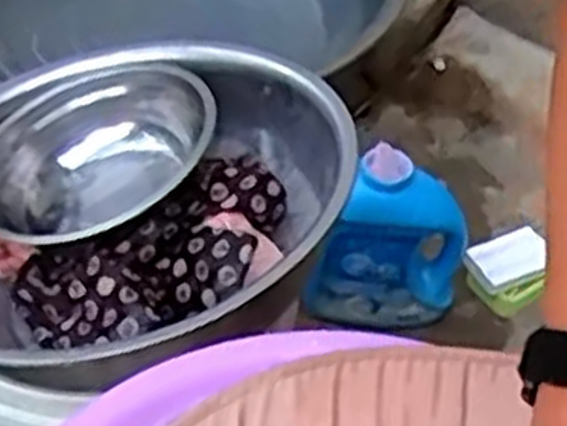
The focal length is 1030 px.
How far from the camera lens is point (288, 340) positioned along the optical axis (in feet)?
1.78

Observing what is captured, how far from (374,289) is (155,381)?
703mm

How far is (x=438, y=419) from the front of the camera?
51.8 cm

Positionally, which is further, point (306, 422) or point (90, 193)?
point (90, 193)

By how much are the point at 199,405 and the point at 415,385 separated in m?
0.11

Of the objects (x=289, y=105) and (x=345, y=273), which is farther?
(x=345, y=273)

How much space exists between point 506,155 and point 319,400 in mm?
979

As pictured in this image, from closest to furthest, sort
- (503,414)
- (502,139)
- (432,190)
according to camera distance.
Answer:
(503,414)
(432,190)
(502,139)

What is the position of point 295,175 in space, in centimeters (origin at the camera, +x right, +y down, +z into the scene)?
(1.0, -3.1, 86.8)

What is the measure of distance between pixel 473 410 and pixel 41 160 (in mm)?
505

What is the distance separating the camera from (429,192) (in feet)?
3.77

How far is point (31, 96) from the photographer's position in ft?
2.97

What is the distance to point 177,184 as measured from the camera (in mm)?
783

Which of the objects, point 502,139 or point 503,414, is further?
point 502,139

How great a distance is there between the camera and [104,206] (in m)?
0.89

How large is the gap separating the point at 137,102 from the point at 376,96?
2.257 feet

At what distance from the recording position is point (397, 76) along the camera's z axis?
1560 mm

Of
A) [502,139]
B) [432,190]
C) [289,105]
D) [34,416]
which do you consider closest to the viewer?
[34,416]

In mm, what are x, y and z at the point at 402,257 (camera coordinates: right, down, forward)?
(137, 52, 1188)

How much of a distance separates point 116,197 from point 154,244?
13.0 centimetres

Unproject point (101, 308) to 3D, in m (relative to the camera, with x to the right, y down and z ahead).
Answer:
(-0.125, 0.066, 0.718)

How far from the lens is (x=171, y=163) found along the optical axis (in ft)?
2.85

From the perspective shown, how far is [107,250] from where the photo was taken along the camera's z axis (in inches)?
30.39
